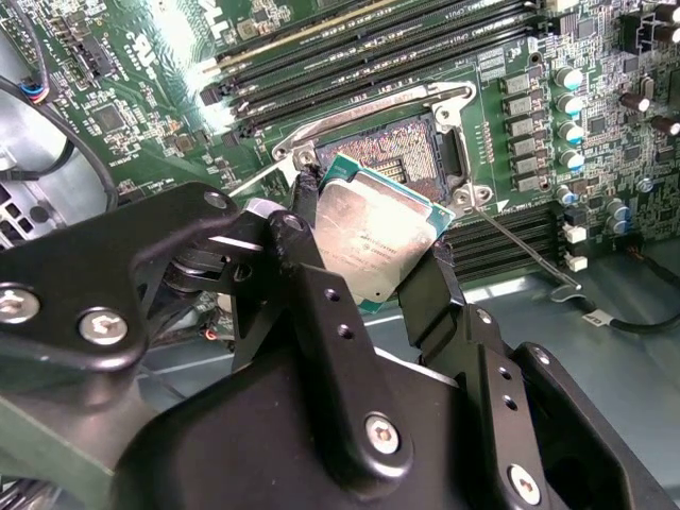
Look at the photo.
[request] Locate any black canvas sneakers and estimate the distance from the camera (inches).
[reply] I don't see the black canvas sneakers anywhere in the frame.
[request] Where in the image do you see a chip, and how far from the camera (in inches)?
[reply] (377, 239), 5.5 inches
